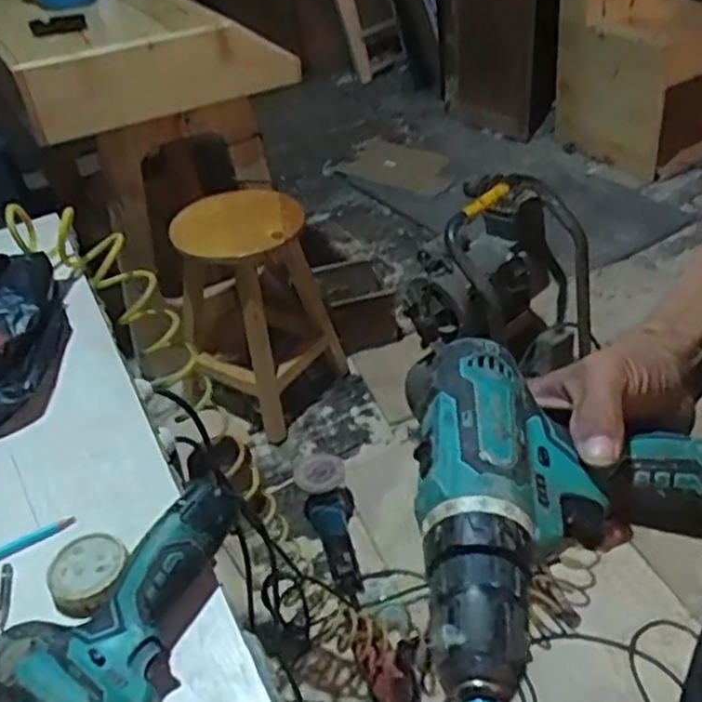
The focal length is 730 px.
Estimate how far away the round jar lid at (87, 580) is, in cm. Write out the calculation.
Endpoints: (110, 534), (60, 612)
Physical size ≈ 7.2 cm
Size in pixels = sqrt((110 - 60)^2 + (612 - 534)^2) = 93 px
Depth = focal length * physical size / size in pixels = 730 * 7.2 / 93 = 56.5 cm
